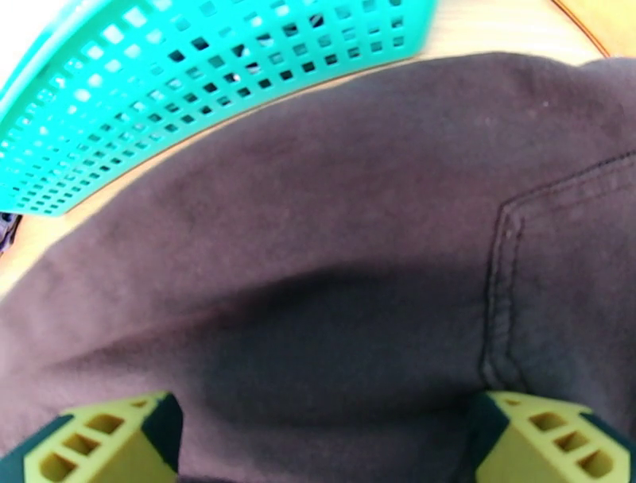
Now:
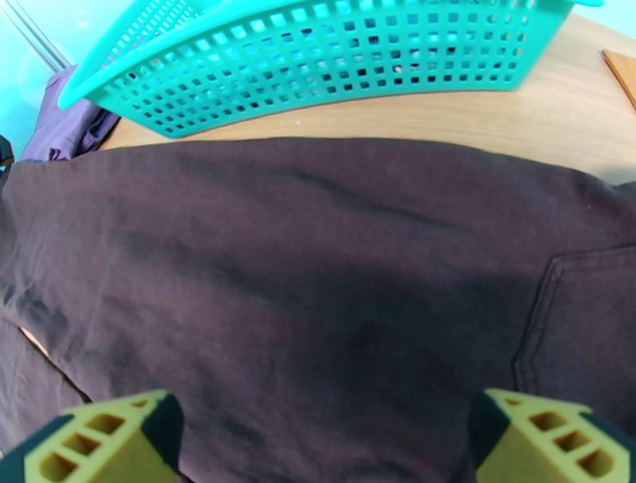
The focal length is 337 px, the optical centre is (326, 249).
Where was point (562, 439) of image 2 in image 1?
on the gripper
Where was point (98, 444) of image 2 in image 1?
on the gripper
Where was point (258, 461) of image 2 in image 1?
out of view
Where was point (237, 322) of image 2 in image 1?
hidden
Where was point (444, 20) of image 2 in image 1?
out of view
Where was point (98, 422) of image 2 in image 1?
on the gripper
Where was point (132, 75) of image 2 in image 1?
out of view
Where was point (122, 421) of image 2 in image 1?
on the gripper
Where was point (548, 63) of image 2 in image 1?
[465, 10]
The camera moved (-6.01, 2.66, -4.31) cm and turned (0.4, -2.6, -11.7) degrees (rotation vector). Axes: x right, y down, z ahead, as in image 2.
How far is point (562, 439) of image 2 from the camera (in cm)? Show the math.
In image 1: it moves with the camera, so can't triangulate
Depth by eye ≈ 5.8 cm
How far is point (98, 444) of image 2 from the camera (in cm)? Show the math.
In image 1: it moves with the camera, so can't triangulate
Depth by eye ≈ 5.4 cm
